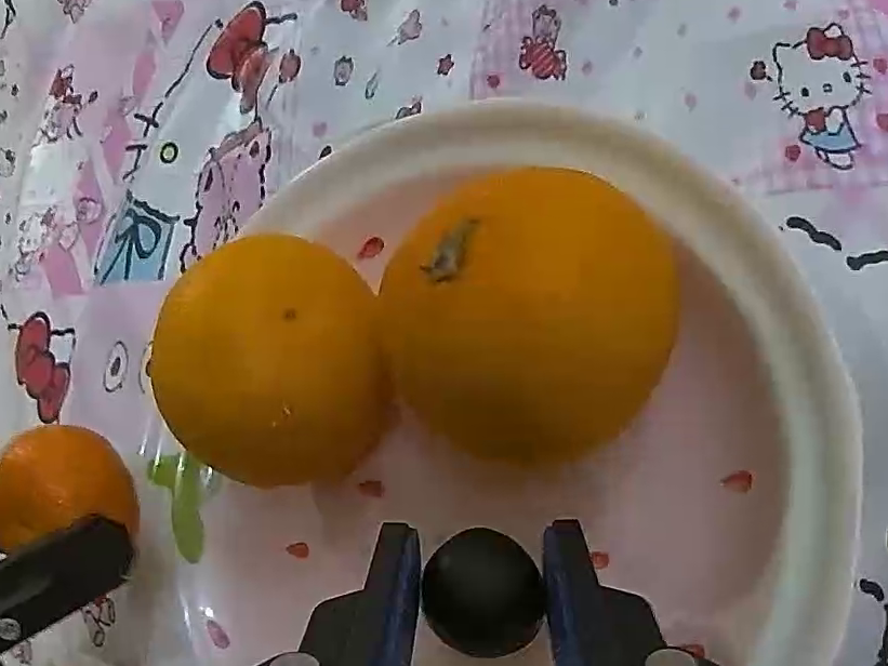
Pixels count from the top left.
**Question:** In this image, is the dark round fruit located at (482, 594) narrower than 5.6 centimetres? Return JSON.
**Answer:** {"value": true}

**Question:** camera to the dark round fruit located at (482, 594) distance pls
(Unit: centimeters) Return JSON.
**Answer:** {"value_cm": 10.9}

**Question:** Tell me how far into the scene the plate located at (723, 506) sits, measured from the camera. (Unit: centimeters) Return JSON.
**Answer:** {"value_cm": 12.8}

